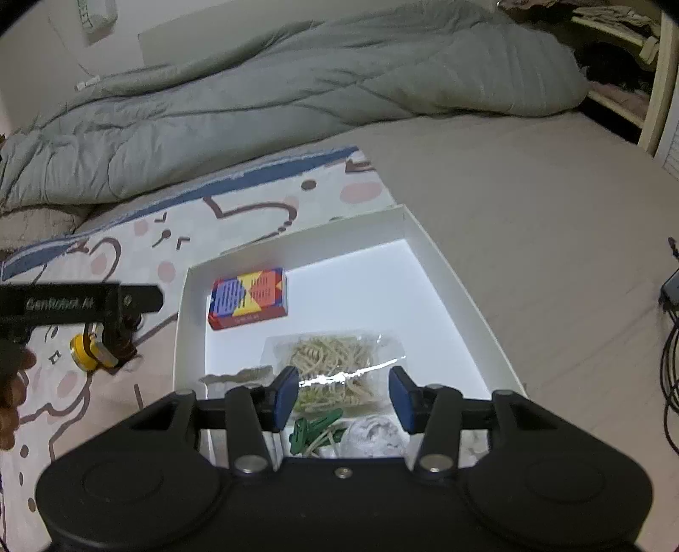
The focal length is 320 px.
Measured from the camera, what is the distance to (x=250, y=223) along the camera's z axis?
0.454 meters

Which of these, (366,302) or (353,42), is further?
(353,42)

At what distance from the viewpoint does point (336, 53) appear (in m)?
0.614

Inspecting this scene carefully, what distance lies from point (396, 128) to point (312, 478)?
0.741 m

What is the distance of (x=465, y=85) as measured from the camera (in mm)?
620

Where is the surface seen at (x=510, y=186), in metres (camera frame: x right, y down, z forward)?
(0.288, -0.196, 0.483)

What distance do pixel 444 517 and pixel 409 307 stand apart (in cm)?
29.6

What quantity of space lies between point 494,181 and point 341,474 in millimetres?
564

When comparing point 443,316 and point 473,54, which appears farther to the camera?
point 473,54

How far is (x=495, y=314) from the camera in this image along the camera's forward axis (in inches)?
13.18

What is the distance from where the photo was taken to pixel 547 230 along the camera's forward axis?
41.0 cm

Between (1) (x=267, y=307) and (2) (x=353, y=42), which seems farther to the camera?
(2) (x=353, y=42)

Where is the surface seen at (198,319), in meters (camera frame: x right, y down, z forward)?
(-0.170, 0.025, 0.337)

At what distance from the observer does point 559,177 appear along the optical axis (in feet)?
1.629

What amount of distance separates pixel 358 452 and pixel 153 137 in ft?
2.452

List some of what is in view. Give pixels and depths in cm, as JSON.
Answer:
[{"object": "green clip", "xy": [316, 431], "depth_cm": 24.1}, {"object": "white shallow box", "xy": [461, 293], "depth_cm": 28.3}, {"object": "black strap", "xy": [95, 350], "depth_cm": 28.7}]

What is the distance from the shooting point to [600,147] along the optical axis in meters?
0.586

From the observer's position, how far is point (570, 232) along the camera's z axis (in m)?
0.403
